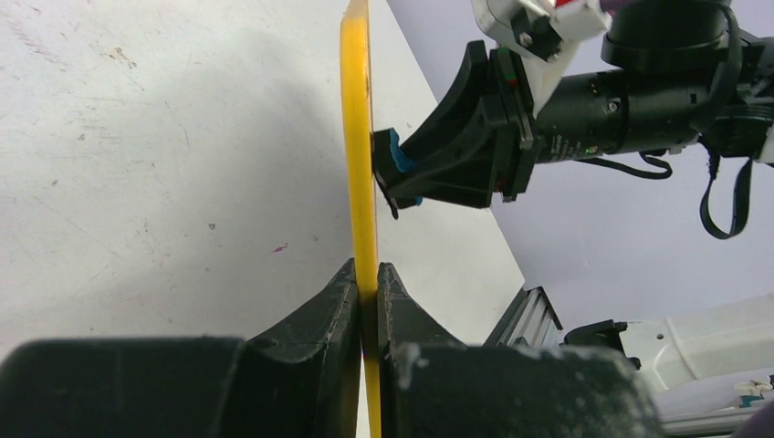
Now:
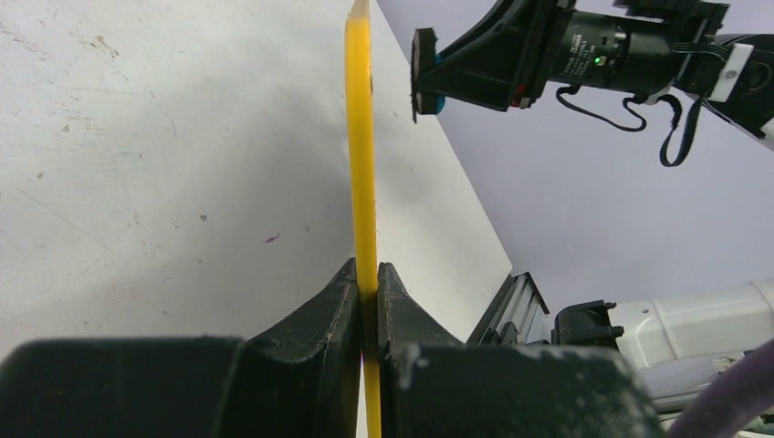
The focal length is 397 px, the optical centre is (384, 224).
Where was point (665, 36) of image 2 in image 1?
moved
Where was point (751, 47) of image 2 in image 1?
moved
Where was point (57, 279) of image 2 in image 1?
[65, 285]
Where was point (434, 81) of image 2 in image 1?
moved
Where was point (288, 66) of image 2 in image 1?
[302, 77]
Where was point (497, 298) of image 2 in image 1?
[509, 313]
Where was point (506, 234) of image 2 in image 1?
[519, 247]
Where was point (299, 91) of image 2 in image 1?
[312, 102]
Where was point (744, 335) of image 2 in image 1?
[767, 357]
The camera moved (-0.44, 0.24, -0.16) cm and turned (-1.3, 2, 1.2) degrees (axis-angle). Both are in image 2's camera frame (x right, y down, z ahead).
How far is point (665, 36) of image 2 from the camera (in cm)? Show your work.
In image 1: it moved, so can't triangulate
Estimated depth ≈ 31.1 cm
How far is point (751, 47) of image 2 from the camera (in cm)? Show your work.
In image 1: it moved, so can't triangulate
Estimated depth ≈ 27.9 cm
